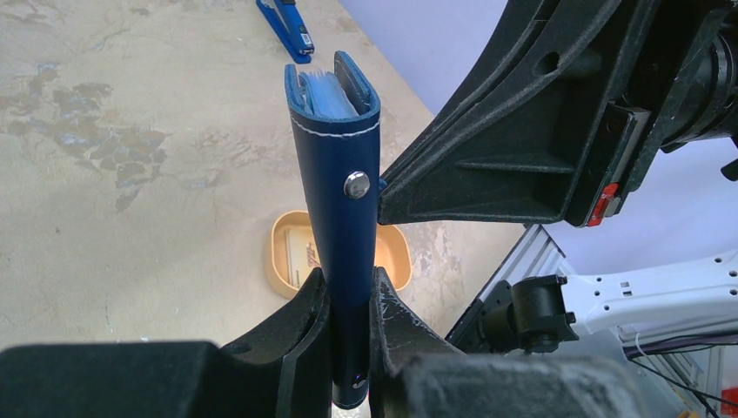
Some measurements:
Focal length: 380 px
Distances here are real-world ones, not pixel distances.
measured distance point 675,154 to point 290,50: 0.641 m
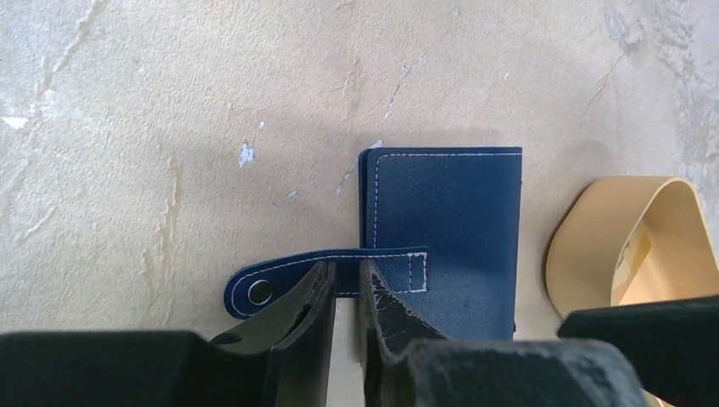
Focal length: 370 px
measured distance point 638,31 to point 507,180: 0.176 m
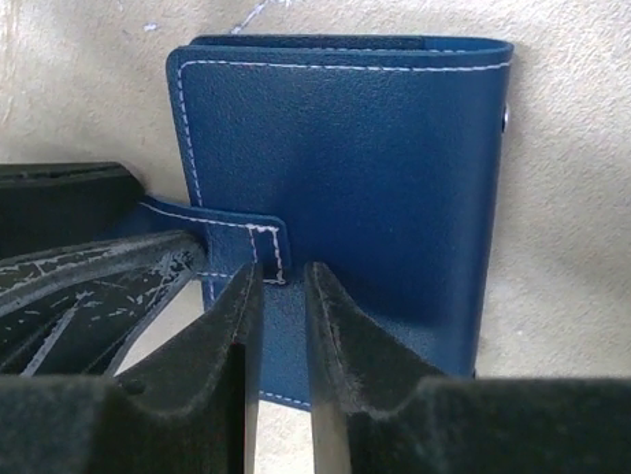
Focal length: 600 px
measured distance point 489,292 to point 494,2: 0.073 m
